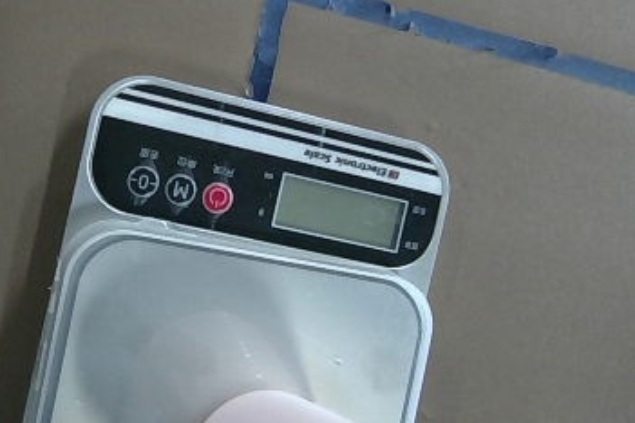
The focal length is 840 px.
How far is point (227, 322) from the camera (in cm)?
30.9
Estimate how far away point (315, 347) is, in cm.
31.8
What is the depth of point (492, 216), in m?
0.37
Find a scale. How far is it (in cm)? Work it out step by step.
Pixel: (252, 243)
Endpoints: (43, 330), (414, 414)
Apparent size = √((414 − 43)² + (414 − 330)²) = 380 px
Physical size ≈ 14.8 cm
Depth = focal length × physical size ÷ apparent size = 840 × 14.8 ÷ 380 = 32.7 cm
